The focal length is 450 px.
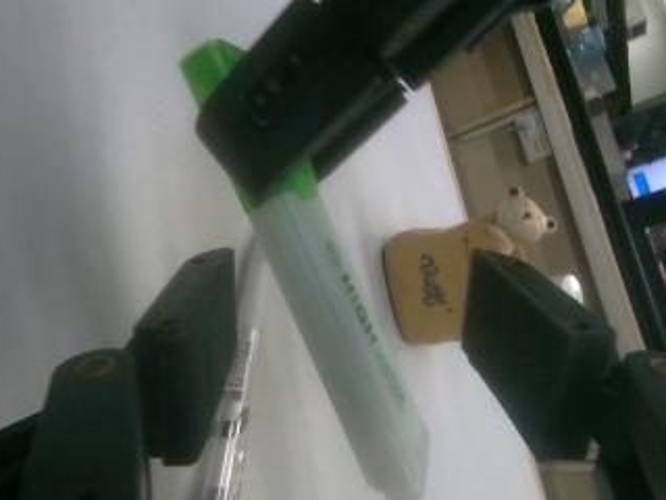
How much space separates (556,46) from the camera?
1.52 meters

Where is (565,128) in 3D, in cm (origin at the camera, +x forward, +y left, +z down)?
(148.9, -74.4, -39.2)

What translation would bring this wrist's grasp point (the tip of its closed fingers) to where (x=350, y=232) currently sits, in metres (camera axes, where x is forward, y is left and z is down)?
(0.174, -0.008, -0.018)

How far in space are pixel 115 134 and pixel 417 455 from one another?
14.4cm

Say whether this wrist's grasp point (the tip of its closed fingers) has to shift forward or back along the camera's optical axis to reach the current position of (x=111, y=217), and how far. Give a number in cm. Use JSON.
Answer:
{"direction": "forward", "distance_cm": 3.7}

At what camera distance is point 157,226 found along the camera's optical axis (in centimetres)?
16.5

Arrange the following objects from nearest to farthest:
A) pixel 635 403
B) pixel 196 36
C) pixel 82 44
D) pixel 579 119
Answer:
pixel 635 403 < pixel 82 44 < pixel 196 36 < pixel 579 119

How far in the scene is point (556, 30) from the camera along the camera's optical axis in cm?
152.0

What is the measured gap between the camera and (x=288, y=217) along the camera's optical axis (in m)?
0.10

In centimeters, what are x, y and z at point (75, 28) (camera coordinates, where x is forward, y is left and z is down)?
(15.7, 9.3, -8.0)

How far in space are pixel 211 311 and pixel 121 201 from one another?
0.318 ft

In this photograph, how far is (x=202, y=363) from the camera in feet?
0.23

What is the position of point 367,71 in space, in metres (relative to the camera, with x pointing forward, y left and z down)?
(0.083, -0.006, -0.032)

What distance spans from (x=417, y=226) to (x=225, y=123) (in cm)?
30.7

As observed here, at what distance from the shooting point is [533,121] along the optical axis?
1580mm

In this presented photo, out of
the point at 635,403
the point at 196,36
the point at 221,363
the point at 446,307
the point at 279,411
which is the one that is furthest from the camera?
the point at 446,307

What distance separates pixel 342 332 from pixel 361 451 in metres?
0.03

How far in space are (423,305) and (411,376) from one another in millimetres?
50

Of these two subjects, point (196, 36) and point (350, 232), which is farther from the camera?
point (350, 232)

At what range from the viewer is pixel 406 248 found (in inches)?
11.71

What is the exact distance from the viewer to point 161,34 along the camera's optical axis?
0.632 ft

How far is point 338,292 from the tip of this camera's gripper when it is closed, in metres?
0.008

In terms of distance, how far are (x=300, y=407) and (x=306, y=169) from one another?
13.2cm

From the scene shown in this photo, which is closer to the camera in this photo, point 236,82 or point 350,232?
point 236,82

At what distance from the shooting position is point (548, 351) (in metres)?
0.08

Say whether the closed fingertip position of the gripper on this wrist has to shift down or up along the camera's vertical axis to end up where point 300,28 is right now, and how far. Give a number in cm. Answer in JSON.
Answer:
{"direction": "up", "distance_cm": 4.8}

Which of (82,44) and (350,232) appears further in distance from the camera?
(350,232)
